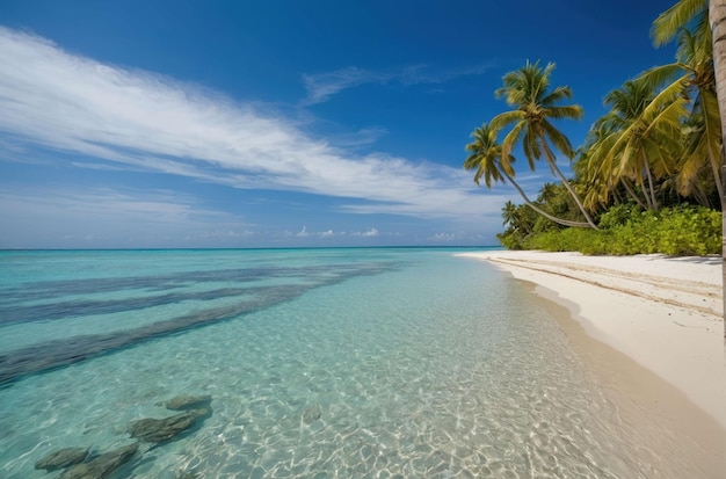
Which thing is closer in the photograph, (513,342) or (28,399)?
(28,399)

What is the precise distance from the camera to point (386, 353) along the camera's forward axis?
5684 mm

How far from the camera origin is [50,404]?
407 cm

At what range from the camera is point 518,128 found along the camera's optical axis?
2108cm

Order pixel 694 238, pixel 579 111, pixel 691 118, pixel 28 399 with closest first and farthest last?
pixel 28 399 → pixel 694 238 → pixel 691 118 → pixel 579 111

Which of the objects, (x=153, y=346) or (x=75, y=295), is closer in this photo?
(x=153, y=346)

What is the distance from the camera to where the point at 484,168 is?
96.7ft

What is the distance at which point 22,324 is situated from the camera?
27.2 ft

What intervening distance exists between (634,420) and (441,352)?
2.81 m

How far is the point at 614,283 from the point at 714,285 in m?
3.63

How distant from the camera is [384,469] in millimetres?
2766

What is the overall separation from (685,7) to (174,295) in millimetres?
20950

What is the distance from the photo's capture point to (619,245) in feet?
56.5

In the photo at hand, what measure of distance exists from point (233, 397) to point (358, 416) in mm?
1820

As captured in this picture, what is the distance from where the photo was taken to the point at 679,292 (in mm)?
8234

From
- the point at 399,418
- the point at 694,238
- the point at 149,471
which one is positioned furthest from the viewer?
the point at 694,238

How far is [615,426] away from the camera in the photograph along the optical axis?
3154 mm

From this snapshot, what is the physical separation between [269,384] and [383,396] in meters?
1.74

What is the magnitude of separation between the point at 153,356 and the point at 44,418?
205 centimetres

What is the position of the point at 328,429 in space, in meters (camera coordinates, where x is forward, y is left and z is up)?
(3.40, 0.38, -2.13)

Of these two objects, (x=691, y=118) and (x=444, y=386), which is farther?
(x=691, y=118)

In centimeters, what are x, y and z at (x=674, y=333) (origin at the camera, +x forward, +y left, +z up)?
(566, -579, -175)

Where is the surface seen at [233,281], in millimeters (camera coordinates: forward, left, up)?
(18484, 7849, -2534)
